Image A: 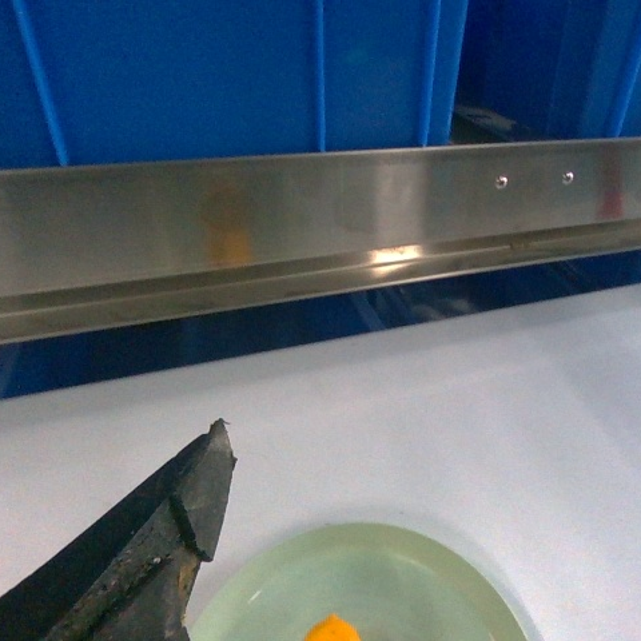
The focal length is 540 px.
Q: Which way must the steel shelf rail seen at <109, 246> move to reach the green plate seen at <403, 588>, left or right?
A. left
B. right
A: B
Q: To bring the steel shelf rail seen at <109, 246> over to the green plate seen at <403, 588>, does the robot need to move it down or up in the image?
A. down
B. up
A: A
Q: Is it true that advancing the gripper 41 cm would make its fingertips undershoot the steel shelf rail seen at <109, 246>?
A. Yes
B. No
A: B
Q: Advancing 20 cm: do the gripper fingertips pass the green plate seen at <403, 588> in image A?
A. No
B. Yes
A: B
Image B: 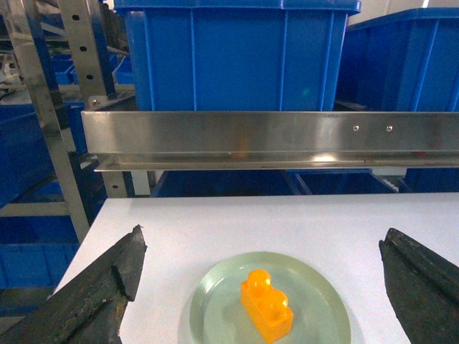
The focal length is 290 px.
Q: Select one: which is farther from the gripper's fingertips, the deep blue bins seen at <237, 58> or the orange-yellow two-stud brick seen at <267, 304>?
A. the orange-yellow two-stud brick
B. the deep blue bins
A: B
